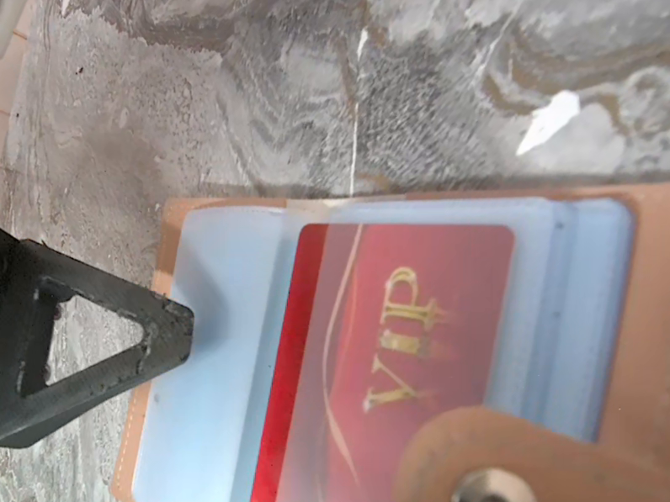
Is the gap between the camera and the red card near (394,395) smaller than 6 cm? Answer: No
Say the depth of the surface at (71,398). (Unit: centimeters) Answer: Roughly 14.5 cm
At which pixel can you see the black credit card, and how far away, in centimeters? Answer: Not found
